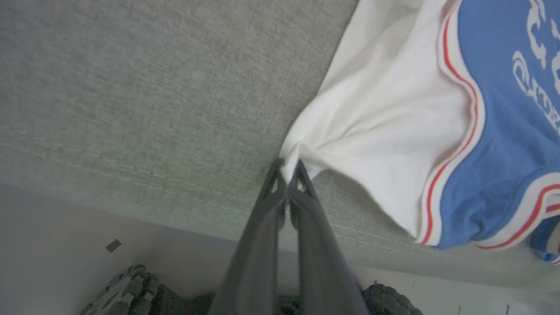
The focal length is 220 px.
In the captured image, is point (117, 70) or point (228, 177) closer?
point (117, 70)

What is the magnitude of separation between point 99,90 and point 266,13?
7.3 cm

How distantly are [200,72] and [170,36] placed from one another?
1.6 cm

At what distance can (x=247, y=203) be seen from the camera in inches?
4.32

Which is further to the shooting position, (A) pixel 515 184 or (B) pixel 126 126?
(A) pixel 515 184

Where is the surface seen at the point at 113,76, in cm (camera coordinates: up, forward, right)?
(2.8, 7.9, -6.3)

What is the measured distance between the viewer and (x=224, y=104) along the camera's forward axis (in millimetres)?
92

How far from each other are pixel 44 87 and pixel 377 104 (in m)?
0.14

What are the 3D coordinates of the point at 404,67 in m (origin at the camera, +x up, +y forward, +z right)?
(0.043, 0.109, 0.065)

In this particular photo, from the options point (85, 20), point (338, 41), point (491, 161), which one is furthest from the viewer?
point (491, 161)

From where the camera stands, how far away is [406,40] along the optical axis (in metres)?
0.11

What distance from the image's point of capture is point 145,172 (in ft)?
0.30

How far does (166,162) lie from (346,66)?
0.10 meters

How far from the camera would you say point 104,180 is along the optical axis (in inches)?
3.45

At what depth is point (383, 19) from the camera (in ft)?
0.35

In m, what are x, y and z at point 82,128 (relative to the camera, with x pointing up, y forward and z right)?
(0.008, 0.080, -0.077)

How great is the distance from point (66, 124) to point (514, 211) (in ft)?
0.90

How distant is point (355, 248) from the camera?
5.67 inches

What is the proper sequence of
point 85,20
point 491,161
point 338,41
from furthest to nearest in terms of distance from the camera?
point 491,161, point 338,41, point 85,20

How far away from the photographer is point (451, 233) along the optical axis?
143mm

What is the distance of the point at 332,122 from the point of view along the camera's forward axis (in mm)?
102

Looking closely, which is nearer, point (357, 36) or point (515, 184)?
point (357, 36)

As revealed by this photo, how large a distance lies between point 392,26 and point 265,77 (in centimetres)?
7.2
